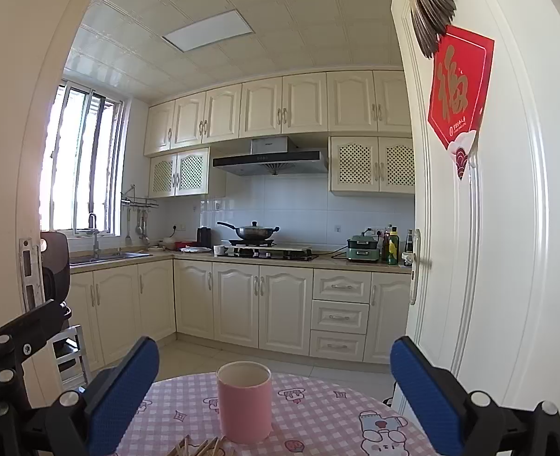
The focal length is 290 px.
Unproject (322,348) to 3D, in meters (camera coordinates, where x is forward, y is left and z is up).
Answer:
(1.935, -0.316, -0.862)

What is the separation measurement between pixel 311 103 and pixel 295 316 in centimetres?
164.6

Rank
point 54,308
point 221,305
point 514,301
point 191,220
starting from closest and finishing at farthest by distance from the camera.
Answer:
point 54,308
point 514,301
point 221,305
point 191,220

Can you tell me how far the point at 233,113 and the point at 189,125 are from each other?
464 millimetres

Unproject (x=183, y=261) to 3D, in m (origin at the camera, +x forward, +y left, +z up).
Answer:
(2.298, 0.809, -0.268)

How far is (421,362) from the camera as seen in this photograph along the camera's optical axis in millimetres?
81

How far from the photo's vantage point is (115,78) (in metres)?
2.001

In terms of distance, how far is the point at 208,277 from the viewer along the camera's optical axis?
2.226 m

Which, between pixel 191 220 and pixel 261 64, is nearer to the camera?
pixel 261 64

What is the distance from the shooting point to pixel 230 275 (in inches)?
85.18

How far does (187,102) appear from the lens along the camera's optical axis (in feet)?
8.203

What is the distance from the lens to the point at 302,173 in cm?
253.4

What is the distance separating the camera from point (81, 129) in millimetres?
1965

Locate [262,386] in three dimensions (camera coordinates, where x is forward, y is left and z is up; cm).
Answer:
(34.5, 2.4, -21.2)

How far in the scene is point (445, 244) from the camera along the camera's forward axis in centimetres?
65.7

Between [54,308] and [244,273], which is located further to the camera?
[244,273]

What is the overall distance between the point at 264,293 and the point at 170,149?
162.9cm

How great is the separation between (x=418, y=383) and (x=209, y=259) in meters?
2.237

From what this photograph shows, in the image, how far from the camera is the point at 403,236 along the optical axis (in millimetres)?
2181

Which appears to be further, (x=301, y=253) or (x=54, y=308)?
(x=301, y=253)

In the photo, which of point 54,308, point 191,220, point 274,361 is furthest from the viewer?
point 191,220

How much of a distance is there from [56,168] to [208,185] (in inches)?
54.77

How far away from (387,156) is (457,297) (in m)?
1.718
